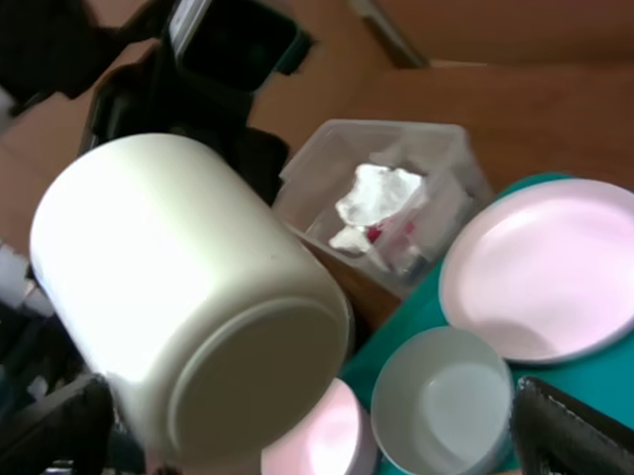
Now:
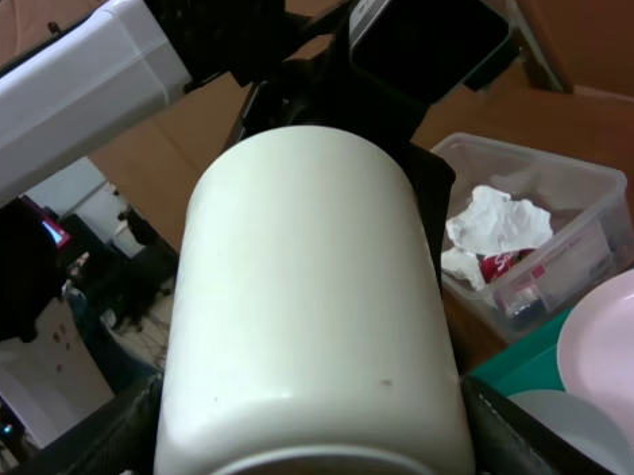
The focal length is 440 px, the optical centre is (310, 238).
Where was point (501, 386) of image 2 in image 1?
[403, 338]
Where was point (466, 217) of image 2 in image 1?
[353, 196]
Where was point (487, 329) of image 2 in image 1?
[385, 291]
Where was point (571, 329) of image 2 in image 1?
[449, 271]
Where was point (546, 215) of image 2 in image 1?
[418, 178]
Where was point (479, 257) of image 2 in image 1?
[366, 228]
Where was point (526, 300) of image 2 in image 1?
[412, 257]
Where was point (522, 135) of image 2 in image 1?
[392, 113]
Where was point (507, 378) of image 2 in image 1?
[407, 329]
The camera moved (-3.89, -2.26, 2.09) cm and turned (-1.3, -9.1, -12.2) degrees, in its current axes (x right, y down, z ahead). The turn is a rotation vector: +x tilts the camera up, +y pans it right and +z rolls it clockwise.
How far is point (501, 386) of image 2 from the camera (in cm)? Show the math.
In image 1: (403, 338)
Lens distortion: small
Corrected for the turn = (403, 338) rotated by (1.3, 9.1, 12.2) degrees = (454, 357)
Disparity in x = 454 - 501 = -47 px
Pixels from centre = 454 - 310 = 144 px
Depth = (focal length * move right - pixels from centre * move ahead) / disparity = (440 * (-3.89) - 144 * 2.09) / (-47) = (-1711.6 - 300.96) / (-47) = -2012.56 / (-47) = 42.8 cm
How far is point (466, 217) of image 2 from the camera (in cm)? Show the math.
In image 1: (353, 196)
Lens distortion: small
Corrected for the turn = (353, 196) rotated by (1.3, 9.1, 12.2) degrees = (434, 202)
Disparity in x = 434 - 466 = -32 px
Pixels from centre = 434 - 310 = 124 px
Depth = (focal length * move right - pixels from centre * move ahead) / disparity = (440 * (-3.89) - 124 * 2.09) / (-32) = (-1711.6 - 259.16) / (-32) = -1970.76 / (-32) = 61.6 cm
